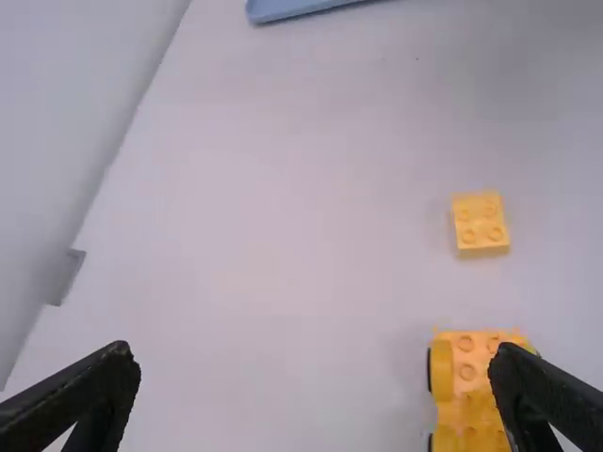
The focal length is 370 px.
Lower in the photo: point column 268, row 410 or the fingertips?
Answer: point column 268, row 410
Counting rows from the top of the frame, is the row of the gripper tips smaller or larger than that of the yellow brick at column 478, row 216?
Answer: larger
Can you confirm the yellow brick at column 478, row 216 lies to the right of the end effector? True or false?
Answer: true
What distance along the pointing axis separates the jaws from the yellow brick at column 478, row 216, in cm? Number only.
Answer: 15.7
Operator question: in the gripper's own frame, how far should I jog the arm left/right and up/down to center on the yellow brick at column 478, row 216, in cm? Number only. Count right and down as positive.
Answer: [11.4, 2.9]
